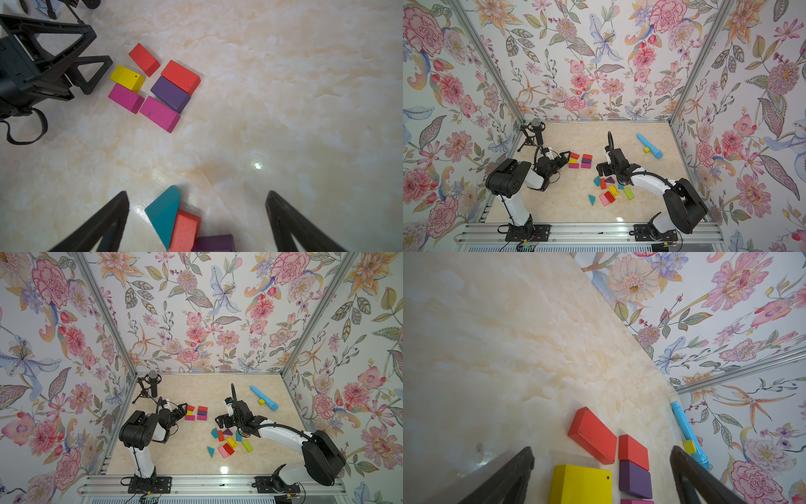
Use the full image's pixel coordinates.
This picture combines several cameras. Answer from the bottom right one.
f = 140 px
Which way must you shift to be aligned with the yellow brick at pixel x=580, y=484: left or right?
Left, judging by the image.
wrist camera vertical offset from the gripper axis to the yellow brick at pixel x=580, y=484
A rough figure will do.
4 centimeters down in the wrist view.
